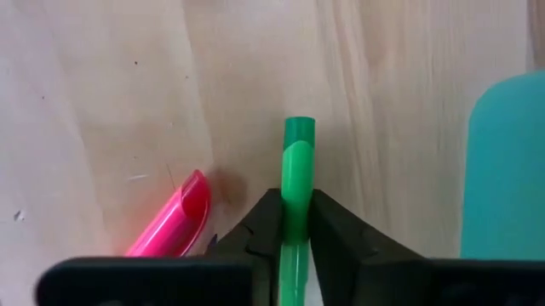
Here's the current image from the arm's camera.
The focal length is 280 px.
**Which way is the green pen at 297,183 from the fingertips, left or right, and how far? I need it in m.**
left 0.002

